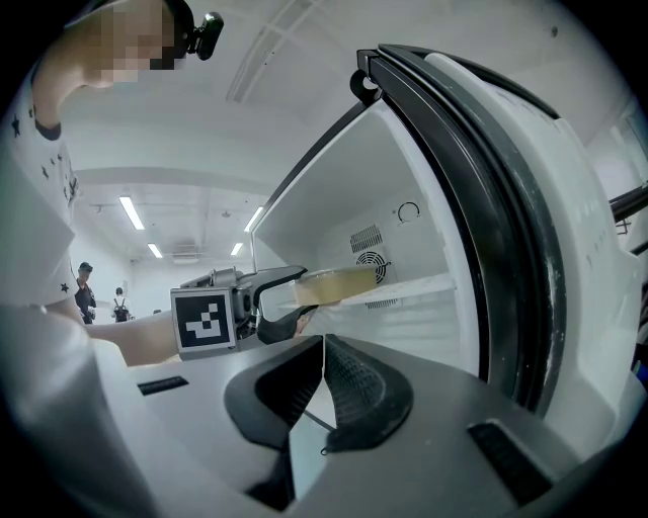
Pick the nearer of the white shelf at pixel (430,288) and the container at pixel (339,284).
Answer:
The white shelf.
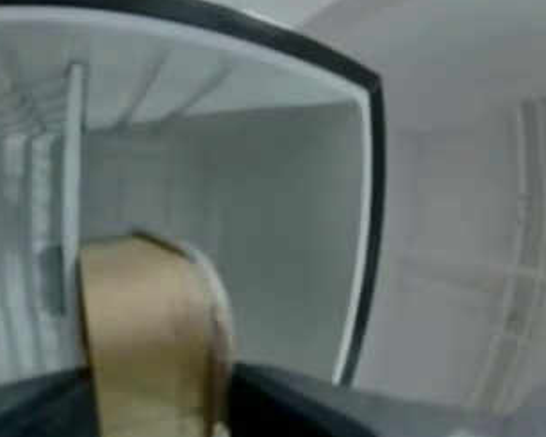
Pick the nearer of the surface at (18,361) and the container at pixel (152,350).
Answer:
The container at pixel (152,350).
